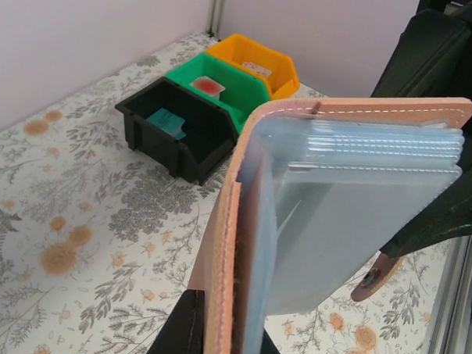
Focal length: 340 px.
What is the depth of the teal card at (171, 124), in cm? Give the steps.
Real size: about 6.4 cm
Edge pixels: (154, 112), (182, 131)
Size in the image = sqrt((182 - 154)^2 + (131 - 112)^2) = 34 px
Distance = focal length * real size / size in the image = 340 * 6.4 / 34 = 64.0 cm
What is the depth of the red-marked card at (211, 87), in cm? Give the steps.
Real size: about 5.8 cm
Edge pixels: (195, 79), (220, 92)
Size in the image = sqrt((220 - 195)^2 + (92 - 79)^2) = 28 px
Distance = focal length * real size / size in the image = 340 * 5.8 / 28 = 70.4 cm
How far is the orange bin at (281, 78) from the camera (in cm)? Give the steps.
Real size: about 18.7 cm
Edge pixels: (225, 38), (297, 89)
Size in the image = sqrt((297 - 225)^2 + (89 - 38)^2) = 88 px
Distance = focal length * real size / size in the image = 340 * 18.7 / 88 = 72.2 cm
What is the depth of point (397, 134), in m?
0.08
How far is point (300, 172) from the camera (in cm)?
8.1
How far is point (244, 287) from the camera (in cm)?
7.0
